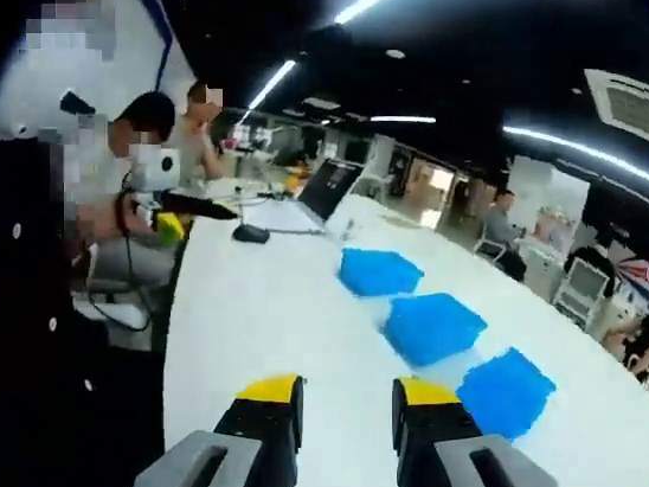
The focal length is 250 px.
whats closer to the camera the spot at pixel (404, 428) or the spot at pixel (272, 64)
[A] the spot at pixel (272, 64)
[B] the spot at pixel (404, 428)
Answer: [B] the spot at pixel (404, 428)
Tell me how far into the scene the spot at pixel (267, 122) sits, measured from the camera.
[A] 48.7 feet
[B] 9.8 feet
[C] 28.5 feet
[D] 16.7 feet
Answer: [D] 16.7 feet
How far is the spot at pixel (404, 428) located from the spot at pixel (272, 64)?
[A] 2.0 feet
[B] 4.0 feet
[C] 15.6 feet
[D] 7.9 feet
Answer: [C] 15.6 feet
